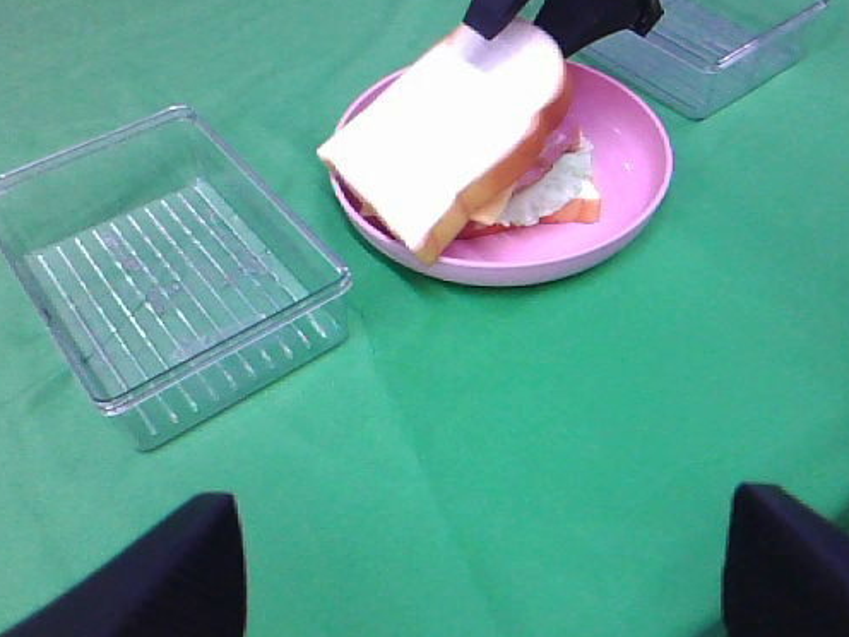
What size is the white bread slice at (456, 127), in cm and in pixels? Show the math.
Physical size ≈ 13.0 cm
Endpoints: (374, 206), (550, 39)
Size in pixels = √((550 − 374)² + (206 − 39)²) = 243 px
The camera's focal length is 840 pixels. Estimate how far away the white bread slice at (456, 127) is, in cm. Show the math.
Distance = focal length × physical size ÷ size in pixels = 840 × 13.0 ÷ 243 = 44.9 cm
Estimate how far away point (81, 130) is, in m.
0.585
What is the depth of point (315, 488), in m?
0.404
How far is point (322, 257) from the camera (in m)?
0.445
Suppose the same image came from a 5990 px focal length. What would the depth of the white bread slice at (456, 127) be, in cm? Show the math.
Distance = focal length × physical size ÷ size in pixels = 5990 × 13.0 ÷ 243 = 320.5 cm
